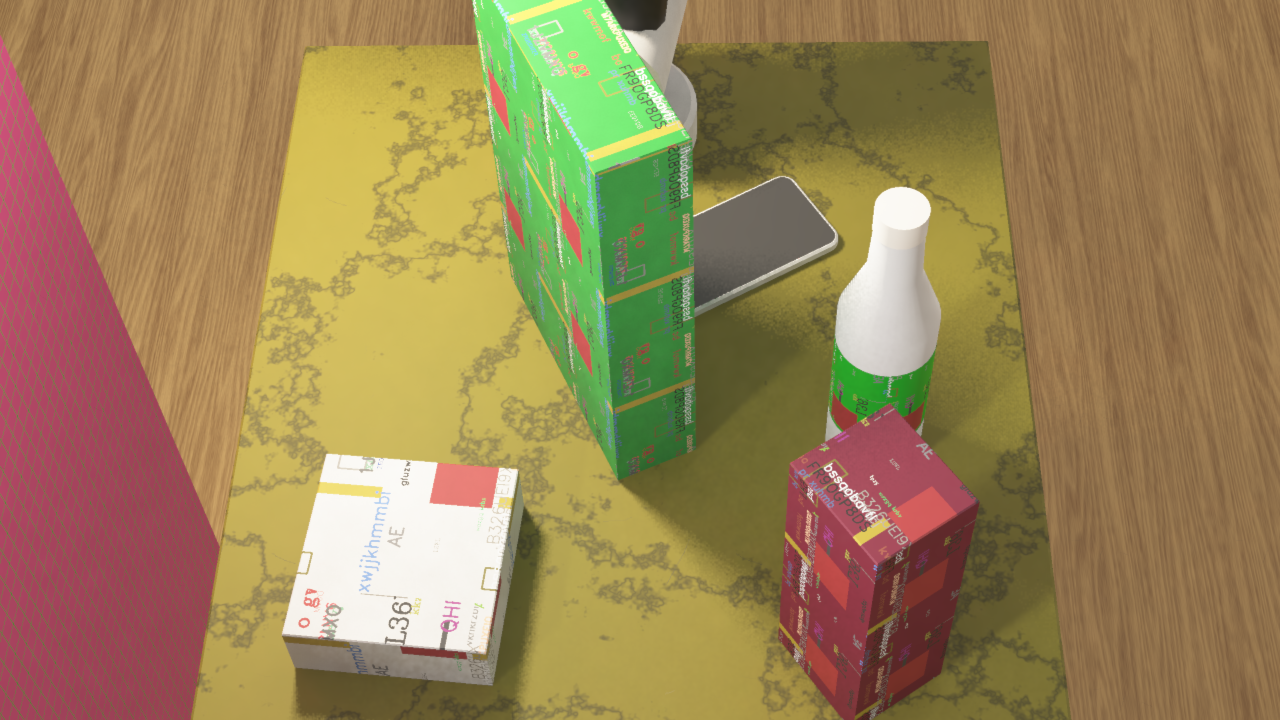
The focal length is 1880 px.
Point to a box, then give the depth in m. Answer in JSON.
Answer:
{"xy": [406, 569], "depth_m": 1.108}

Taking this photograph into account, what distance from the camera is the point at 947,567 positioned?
3.231 feet

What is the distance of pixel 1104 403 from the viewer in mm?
2326

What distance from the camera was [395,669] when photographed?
110.6 cm

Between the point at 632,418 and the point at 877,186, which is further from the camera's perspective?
the point at 877,186

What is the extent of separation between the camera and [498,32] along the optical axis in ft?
3.415

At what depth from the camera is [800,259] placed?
1.279 m

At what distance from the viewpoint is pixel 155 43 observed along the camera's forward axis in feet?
8.986

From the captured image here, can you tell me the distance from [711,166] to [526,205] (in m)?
0.234

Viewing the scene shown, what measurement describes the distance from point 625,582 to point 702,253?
0.255 metres

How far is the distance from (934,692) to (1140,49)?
1781mm

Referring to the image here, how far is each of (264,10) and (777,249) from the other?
1.682m

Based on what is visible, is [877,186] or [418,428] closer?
[418,428]

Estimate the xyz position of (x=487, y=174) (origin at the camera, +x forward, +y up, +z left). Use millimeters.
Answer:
(1342, 133, 109)

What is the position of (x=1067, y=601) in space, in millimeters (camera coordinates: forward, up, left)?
(2169, -279, -495)

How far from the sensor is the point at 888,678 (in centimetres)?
105.6

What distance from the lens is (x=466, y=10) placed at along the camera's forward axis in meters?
2.759
